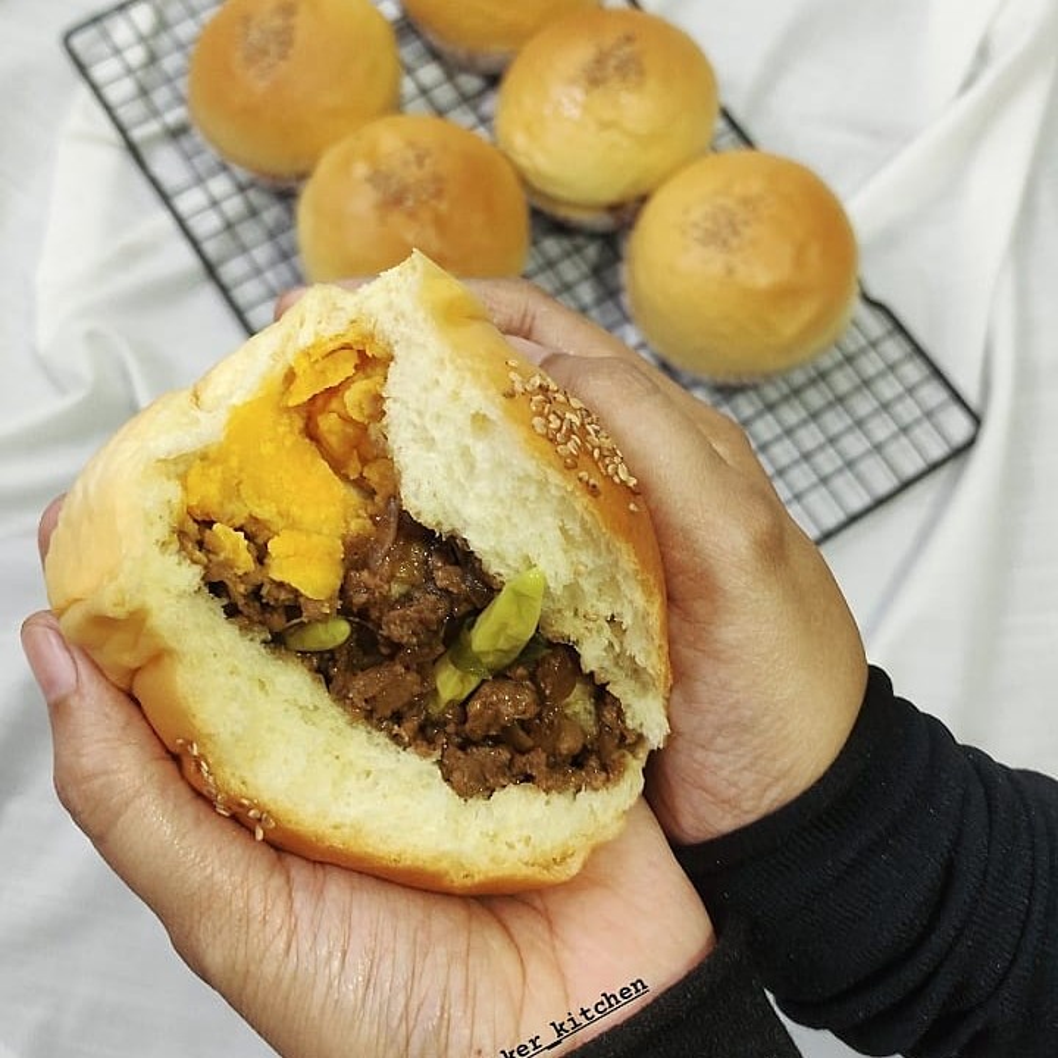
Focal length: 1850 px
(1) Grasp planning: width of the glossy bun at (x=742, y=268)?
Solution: 0.085 m
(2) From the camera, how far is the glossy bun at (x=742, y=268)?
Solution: 0.660 m
